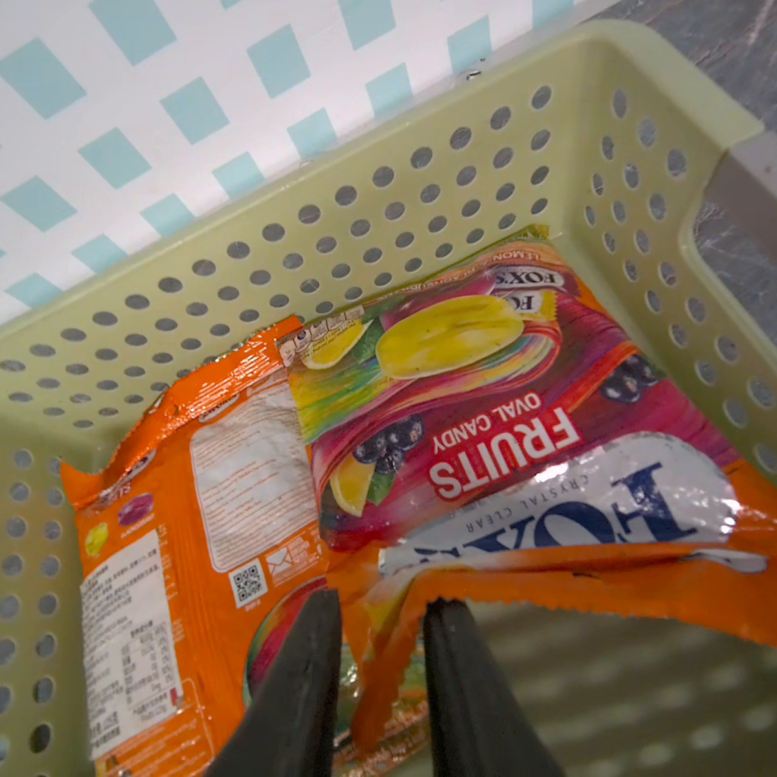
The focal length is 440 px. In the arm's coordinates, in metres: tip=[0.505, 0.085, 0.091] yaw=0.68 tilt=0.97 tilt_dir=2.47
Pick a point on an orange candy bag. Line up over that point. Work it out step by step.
Orange candy bag: pixel (195, 513)
Spot straight below the gripper: (427, 621)
Gap right in the image ~ -0.092 m
Gap up in the image ~ 0.034 m
Image right, in the arm's axes = (cos(yaw), sin(yaw)) = (cos(0.68), sin(0.68)) = (0.778, 0.629)
Image up, in the arm's axes = (-sin(yaw), cos(yaw)) = (-0.629, 0.778)
Move = gap right * image right + gap up * image up = -0.092 * (0.778, 0.629) + 0.034 * (-0.629, 0.778) = (-0.093, -0.031) m
New position = tip + move = (0.505, 0.085) + (-0.093, -0.031) = (0.412, 0.054) m
Distance to move = sqrt((-0.093)**2 + (-0.031)**2) = 0.098 m
Lined up before the move (within 0.02 m)? 0.098 >= 0.02, so no
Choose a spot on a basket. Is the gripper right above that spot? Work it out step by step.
Basket: pixel (588, 138)
Spot straight below the gripper: (427, 621)
Gap right in the image ~ 0.072 m
Gap up in the image ~ 0.150 m
Image right, in the arm's axes = (cos(yaw), sin(yaw)) = (cos(0.68), sin(0.68)) = (0.778, 0.629)
Image up, in the arm's axes = (-sin(yaw), cos(yaw)) = (-0.629, 0.778)
Move = gap right * image right + gap up * image up = 0.072 * (0.778, 0.629) + 0.150 * (-0.629, 0.778) = (-0.038, 0.162) m
New position = tip + move = (0.505, 0.085) + (-0.038, 0.162) = (0.467, 0.247) m
Distance to move = sqrt((-0.038)**2 + 0.162**2) = 0.166 m
Lined up (within 0.02 m)? 0.166 >= 0.02, so no
